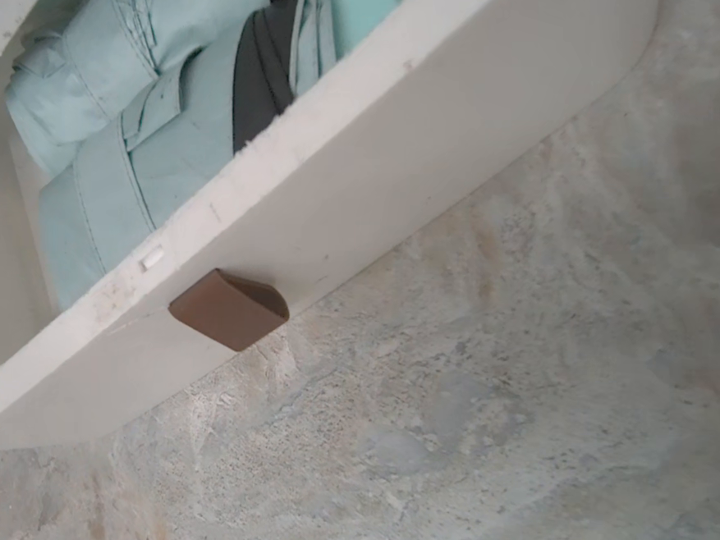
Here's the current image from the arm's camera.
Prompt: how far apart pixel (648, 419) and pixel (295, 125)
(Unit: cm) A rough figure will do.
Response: 12

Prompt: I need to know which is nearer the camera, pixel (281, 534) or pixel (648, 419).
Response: pixel (648, 419)

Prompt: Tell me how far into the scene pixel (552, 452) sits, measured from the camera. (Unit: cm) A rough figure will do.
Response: 17

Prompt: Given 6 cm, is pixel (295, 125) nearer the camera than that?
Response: no

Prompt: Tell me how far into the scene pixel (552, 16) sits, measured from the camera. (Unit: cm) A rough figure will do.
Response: 14

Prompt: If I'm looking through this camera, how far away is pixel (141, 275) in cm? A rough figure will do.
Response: 15

